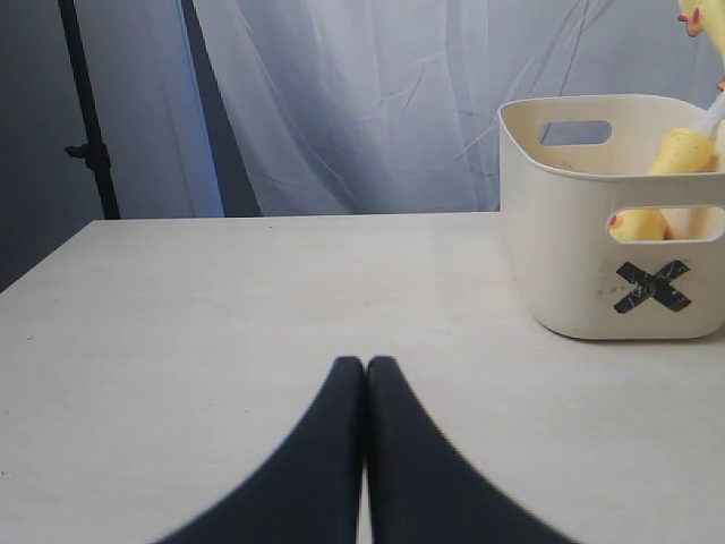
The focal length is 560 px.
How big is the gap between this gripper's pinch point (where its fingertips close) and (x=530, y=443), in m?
0.285

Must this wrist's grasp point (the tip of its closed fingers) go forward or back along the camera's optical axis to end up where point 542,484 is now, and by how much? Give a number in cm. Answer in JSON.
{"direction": "forward", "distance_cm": 21.7}

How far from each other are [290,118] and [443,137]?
258 millimetres

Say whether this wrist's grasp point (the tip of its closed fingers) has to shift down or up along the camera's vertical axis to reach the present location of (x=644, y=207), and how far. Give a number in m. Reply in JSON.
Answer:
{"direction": "up", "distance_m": 0.058}

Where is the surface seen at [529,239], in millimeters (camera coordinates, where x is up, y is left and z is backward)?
(6, -138, -459)

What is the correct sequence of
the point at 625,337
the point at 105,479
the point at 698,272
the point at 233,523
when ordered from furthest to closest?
the point at 625,337 → the point at 698,272 → the point at 105,479 → the point at 233,523

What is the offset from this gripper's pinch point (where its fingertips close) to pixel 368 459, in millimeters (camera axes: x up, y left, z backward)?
(-6, 0, 21)

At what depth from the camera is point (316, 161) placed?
0.940m

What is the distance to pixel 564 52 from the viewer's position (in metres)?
0.743

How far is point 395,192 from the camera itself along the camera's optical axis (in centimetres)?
91.0

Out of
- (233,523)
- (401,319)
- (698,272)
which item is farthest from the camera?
(401,319)

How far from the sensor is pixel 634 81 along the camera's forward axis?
0.750 m

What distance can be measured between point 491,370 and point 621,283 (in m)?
0.116

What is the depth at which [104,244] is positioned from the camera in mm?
688

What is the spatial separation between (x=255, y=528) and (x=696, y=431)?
15.46 inches

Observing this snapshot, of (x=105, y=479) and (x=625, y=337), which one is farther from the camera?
(x=625, y=337)

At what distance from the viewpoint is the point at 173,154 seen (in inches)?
40.87

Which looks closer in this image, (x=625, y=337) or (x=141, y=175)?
(x=625, y=337)

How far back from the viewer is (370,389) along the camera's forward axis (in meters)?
0.099

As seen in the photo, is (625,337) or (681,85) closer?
(625,337)

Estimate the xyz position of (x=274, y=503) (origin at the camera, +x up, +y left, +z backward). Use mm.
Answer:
(-30, 10, -66)

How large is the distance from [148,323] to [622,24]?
2.192 feet

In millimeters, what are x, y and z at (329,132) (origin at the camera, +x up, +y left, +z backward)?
(185, 52, -900)

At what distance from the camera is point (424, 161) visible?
2.829ft

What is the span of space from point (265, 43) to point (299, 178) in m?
0.225

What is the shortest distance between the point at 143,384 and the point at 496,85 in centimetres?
59.3

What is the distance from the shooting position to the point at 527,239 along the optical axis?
18.30 inches
